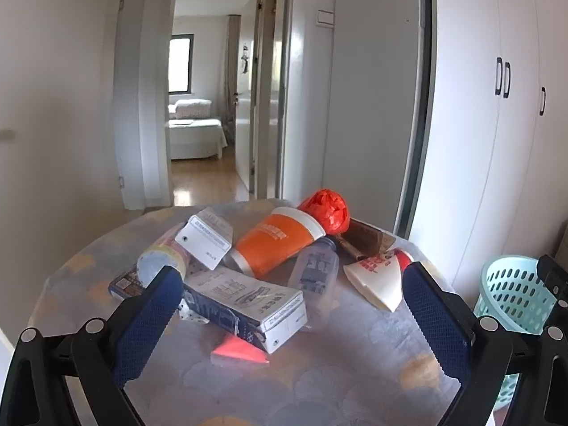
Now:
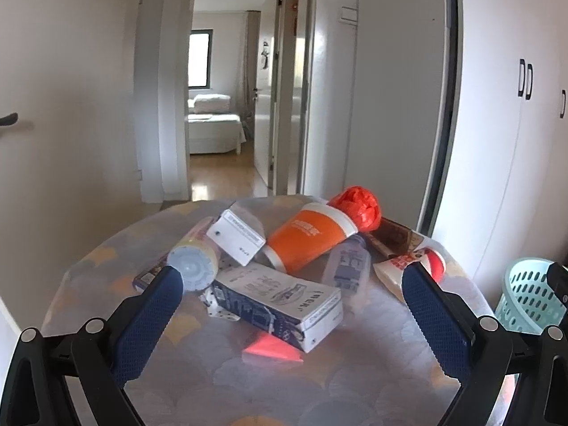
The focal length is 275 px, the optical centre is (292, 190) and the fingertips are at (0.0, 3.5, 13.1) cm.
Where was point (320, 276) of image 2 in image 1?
[287, 279]
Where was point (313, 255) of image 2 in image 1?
[280, 258]
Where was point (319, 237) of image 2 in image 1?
[287, 240]
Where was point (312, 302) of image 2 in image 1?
[273, 304]
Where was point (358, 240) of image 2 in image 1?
[328, 243]
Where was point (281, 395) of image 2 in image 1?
[247, 395]
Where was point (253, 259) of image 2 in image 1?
[220, 263]
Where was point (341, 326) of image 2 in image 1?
[306, 328]
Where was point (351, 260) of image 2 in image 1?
[318, 263]
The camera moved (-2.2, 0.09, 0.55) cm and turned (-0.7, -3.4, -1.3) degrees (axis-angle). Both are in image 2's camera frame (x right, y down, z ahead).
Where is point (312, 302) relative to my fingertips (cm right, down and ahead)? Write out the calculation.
In image 1: (273, 304)
Lens distortion: too large to triangulate
Depth by eye ≈ 21.4 cm
Right of the camera ≈ 1.7 cm
Down from the camera ≈ 9.3 cm
Offset = (right, down, depth) - fingertips = (1.7, 9.3, 21.4) - (0.0, 3.5, 13.1) = (1.7, 5.8, 8.3) cm
Between the fingers? no
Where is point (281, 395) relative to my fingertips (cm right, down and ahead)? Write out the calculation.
In image 1: (247, 395)
Lens distortion: too large to triangulate
Depth by eye ≈ 19.2 cm
Right of the camera ≈ -1.0 cm
Down from the camera ≈ 18.0 cm
Offset = (right, down, depth) - fingertips = (-1.0, 18.0, 19.2) - (0.0, 3.5, 13.1) = (-1.0, 14.5, 6.1) cm
Between the fingers? no
